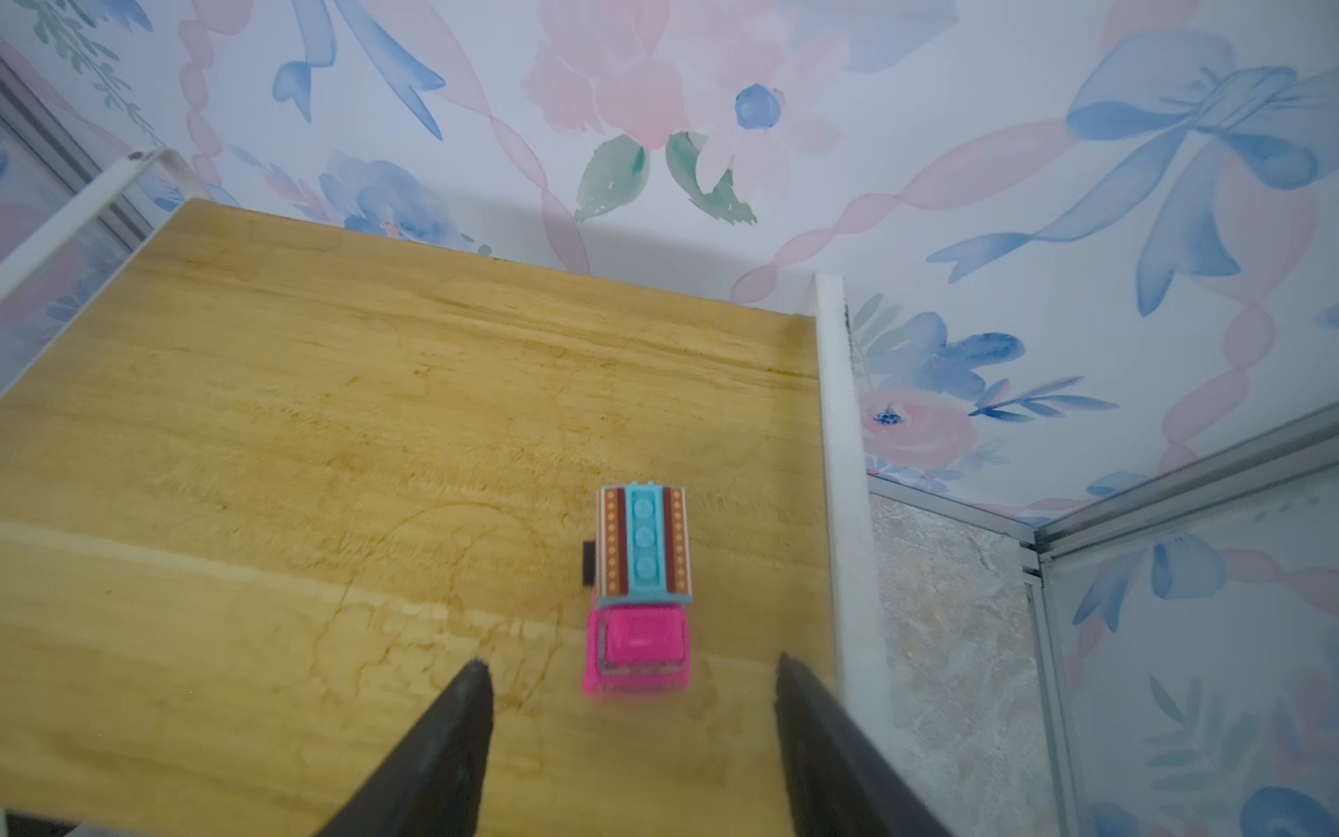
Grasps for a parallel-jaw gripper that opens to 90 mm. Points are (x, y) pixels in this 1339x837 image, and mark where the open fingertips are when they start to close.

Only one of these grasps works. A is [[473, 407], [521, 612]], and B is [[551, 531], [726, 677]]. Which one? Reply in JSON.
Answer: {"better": "B", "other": "misses"}

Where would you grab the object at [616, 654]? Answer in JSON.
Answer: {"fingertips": [[554, 598], [711, 596]]}

